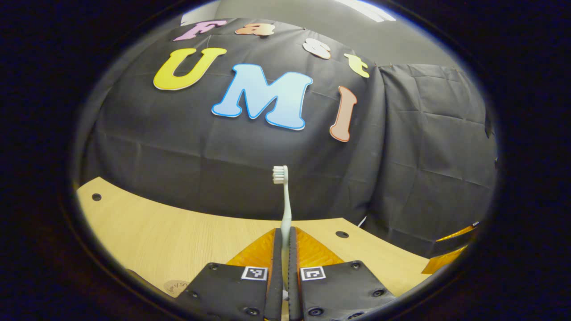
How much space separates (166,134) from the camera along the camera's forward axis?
44.3cm

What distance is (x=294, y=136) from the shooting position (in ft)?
2.045

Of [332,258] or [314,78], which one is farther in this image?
[314,78]

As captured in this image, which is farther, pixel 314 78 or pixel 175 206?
pixel 314 78

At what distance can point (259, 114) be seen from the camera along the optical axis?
572 millimetres

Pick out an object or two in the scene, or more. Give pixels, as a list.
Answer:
- toothbrush (287, 213)

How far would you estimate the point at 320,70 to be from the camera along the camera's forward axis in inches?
24.80

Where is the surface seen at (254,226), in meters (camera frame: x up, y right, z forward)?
(-0.255, -0.111, 0.458)

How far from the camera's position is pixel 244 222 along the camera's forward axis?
47.5 cm

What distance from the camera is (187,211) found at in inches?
15.92

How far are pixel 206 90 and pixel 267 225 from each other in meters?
0.700

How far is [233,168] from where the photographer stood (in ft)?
1.842

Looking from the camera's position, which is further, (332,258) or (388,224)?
(388,224)

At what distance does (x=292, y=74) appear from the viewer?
1.936 feet

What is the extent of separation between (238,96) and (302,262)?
65.8 centimetres

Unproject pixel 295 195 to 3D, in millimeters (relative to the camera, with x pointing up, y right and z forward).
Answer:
(-170, 46, 650)

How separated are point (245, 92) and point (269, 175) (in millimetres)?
436

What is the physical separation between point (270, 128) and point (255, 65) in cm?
39.1
